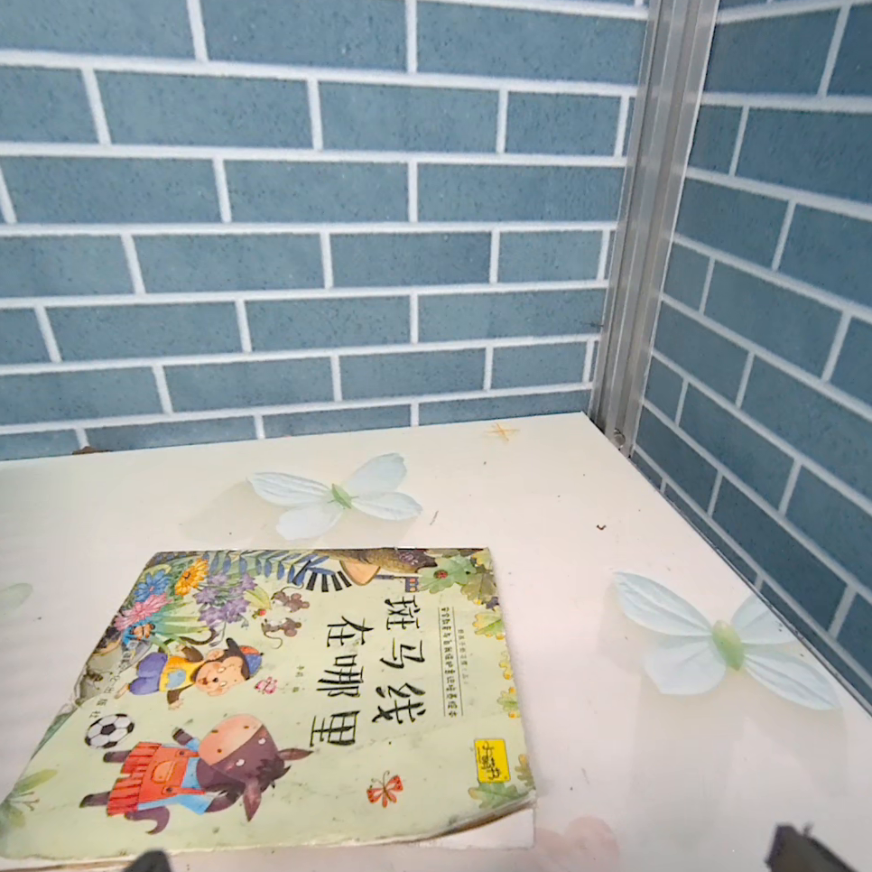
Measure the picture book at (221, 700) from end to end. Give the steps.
Physical span ≈ 18.8 cm
Endpoints: (59, 713), (510, 679)
Span in pixels = √((510 − 59)² + (713 − 679)²) = 452 px
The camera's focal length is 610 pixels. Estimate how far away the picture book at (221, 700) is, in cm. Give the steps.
Distance = focal length × physical span / span in pixels = 610 × 18.8 / 452 = 25.4 cm
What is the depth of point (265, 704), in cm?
25.5
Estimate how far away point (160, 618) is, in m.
0.295
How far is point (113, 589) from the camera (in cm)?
31.6
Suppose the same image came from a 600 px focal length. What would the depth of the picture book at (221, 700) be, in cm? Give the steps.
Distance = focal length × physical span / span in pixels = 600 × 18.8 / 452 = 25.0 cm
